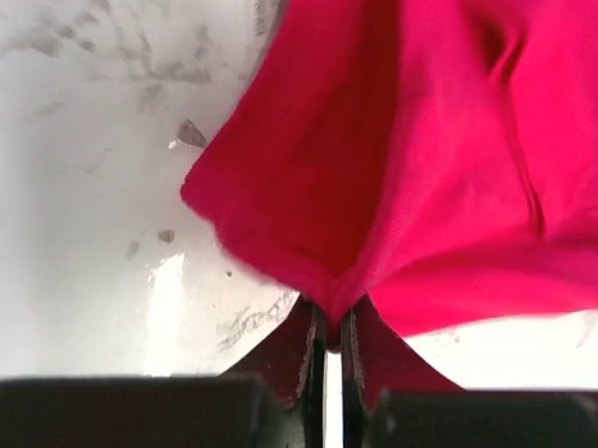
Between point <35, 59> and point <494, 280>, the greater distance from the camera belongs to point <494, 280>.
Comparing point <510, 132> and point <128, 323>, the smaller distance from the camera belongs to point <128, 323>.
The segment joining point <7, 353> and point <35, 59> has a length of 3 inches.
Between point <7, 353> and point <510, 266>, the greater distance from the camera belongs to point <510, 266>.
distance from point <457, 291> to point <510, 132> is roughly 3 inches
